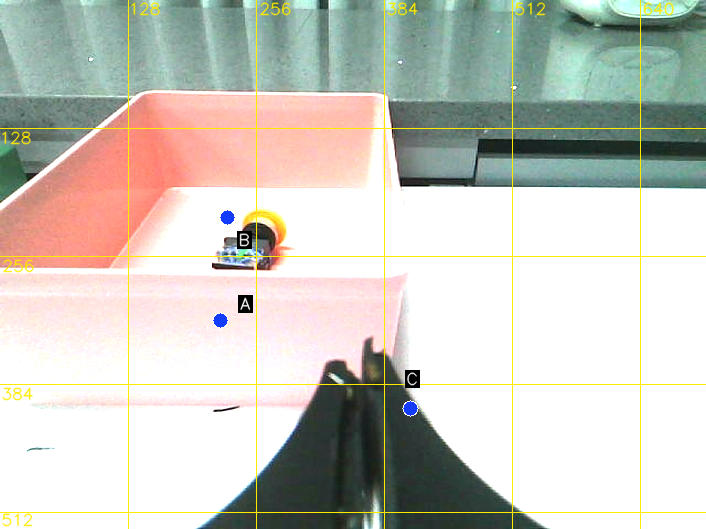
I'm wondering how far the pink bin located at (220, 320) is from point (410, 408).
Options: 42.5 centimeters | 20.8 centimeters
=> 20.8 centimeters
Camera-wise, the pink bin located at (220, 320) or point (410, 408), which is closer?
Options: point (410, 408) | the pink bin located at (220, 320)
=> point (410, 408)
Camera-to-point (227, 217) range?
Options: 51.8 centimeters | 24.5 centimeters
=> 51.8 centimeters
